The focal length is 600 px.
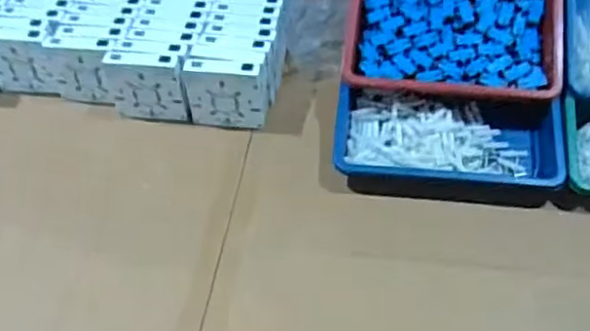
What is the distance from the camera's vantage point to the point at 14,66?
72.7 cm

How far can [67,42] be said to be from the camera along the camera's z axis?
69.1cm

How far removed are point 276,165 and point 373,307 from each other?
0.188 meters

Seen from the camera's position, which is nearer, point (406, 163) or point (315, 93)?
point (406, 163)

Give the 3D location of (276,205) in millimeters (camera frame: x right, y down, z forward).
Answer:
(-20, 43, 639)

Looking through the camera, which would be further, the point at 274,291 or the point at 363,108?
the point at 363,108

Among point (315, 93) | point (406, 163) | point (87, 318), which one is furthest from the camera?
point (315, 93)

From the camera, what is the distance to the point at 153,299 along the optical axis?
1.847 feet

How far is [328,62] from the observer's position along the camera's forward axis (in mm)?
752

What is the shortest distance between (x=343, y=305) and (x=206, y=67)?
0.294 meters

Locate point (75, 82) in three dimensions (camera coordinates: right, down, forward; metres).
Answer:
(-0.267, -0.101, 0.724)

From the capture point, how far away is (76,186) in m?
0.632

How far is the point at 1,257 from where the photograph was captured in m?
0.596

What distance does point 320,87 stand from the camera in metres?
0.736

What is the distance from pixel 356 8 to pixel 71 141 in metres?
0.360

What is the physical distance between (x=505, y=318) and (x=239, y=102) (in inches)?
14.11

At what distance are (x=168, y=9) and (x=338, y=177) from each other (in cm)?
29.2

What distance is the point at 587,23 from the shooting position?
66.3 cm

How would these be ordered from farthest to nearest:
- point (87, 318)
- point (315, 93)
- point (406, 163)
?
point (315, 93) > point (406, 163) > point (87, 318)

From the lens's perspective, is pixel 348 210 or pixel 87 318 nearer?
pixel 87 318

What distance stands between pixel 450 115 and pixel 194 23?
12.36 inches

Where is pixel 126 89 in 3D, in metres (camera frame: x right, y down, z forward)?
(-0.197, -0.089, 0.693)

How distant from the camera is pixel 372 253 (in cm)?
61.5
